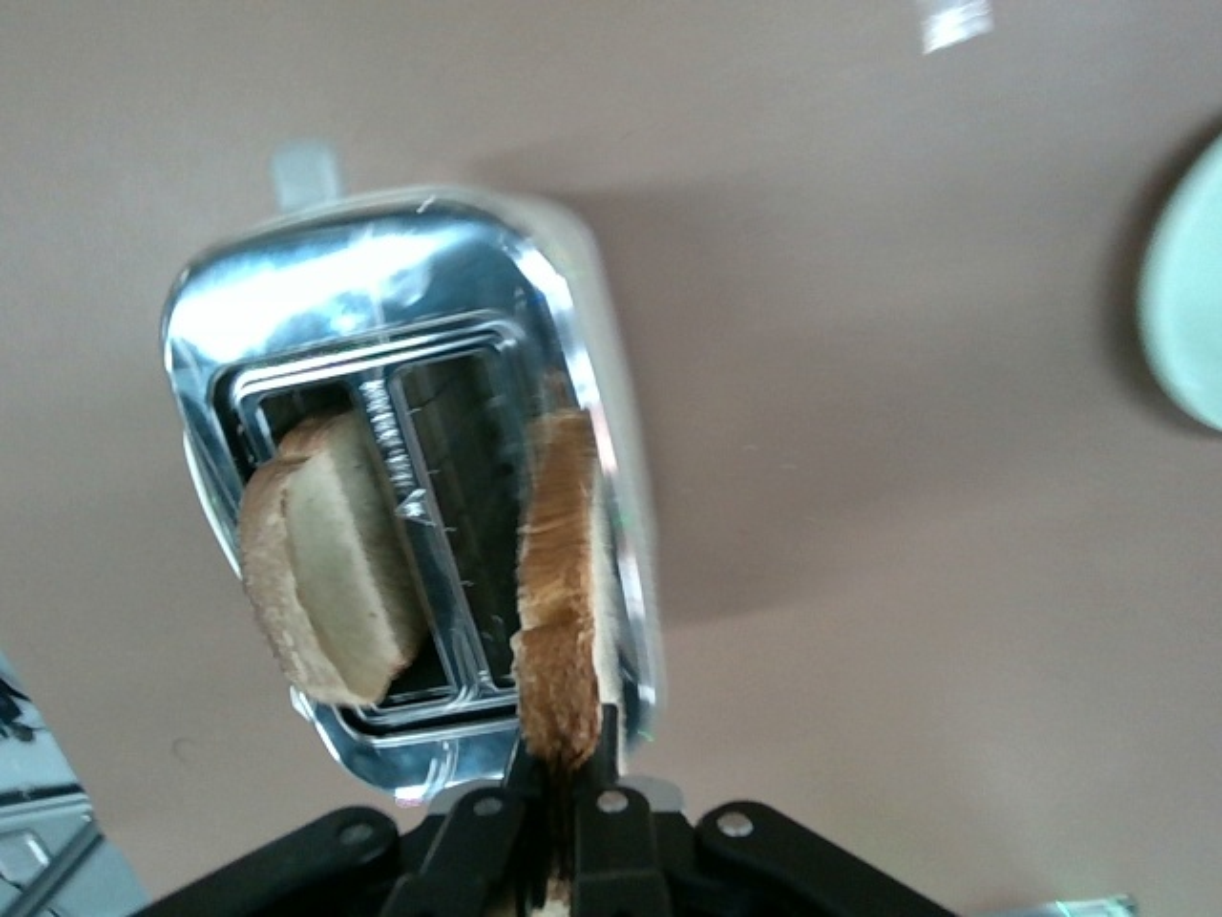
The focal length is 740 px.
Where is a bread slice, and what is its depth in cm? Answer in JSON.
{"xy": [329, 583], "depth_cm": 25.9}
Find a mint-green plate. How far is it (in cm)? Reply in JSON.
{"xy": [1180, 272], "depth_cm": 40.4}
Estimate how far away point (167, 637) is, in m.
0.512
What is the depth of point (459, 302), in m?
0.248
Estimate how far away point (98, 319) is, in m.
0.435
